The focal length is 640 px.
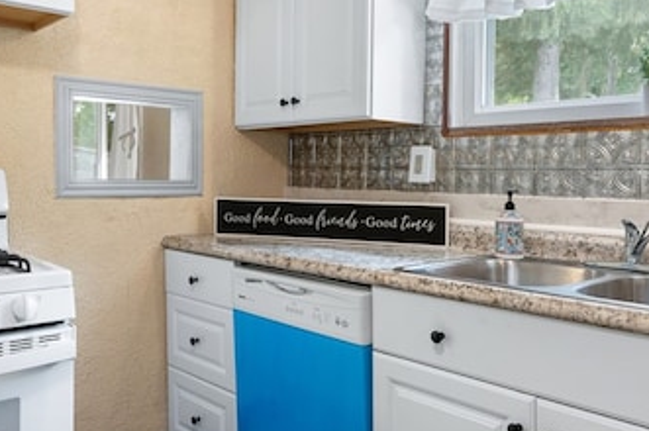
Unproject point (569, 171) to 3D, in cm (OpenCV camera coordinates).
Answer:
(74, -14, 197)

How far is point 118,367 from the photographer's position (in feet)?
7.56

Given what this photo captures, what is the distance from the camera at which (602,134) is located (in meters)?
1.90

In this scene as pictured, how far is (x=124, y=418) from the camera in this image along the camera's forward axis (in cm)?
233

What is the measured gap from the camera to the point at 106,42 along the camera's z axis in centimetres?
222

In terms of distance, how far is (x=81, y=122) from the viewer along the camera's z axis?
2.18m

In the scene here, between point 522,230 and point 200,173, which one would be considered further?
point 200,173

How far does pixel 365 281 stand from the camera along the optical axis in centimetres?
167

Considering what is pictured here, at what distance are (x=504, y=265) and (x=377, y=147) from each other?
803 mm

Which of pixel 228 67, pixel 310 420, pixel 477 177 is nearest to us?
pixel 310 420

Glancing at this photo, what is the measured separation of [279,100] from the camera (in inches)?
94.7

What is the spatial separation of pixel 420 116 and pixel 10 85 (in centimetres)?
140

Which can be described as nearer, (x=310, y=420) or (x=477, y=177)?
(x=310, y=420)

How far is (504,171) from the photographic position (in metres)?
2.12

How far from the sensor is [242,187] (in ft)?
8.79

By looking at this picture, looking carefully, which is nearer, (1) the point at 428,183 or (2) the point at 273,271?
(2) the point at 273,271

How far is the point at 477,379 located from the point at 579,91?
1.04 metres

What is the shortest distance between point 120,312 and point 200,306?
32 centimetres

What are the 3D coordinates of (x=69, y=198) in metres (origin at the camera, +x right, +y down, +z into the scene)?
(-0.88, -0.06, 2.15)

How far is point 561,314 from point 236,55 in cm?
177

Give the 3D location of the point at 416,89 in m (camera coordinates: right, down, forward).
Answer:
(0.32, -0.45, 2.28)

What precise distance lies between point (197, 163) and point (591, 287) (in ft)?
4.94

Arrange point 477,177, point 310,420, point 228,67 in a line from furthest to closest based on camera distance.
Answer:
point 228,67
point 477,177
point 310,420
